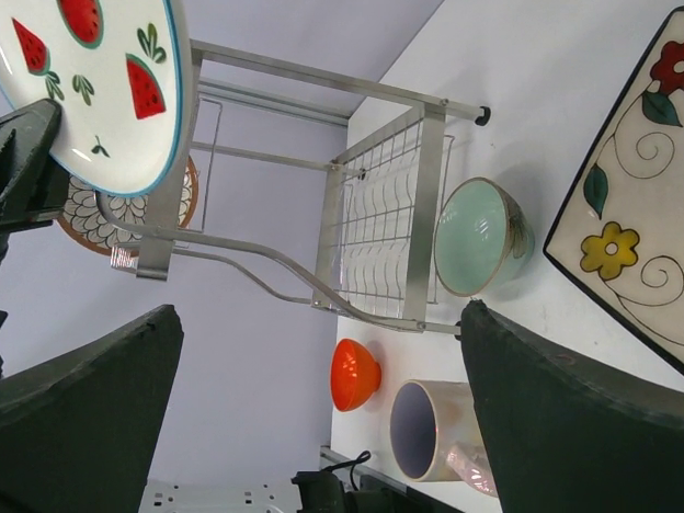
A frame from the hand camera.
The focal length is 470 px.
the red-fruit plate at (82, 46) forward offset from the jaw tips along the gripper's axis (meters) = 0.16
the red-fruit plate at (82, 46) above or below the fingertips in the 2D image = above
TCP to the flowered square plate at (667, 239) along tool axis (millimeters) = 137
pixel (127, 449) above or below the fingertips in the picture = below
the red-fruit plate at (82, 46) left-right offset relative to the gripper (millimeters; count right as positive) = -126
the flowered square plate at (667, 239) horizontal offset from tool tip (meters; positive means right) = +0.24
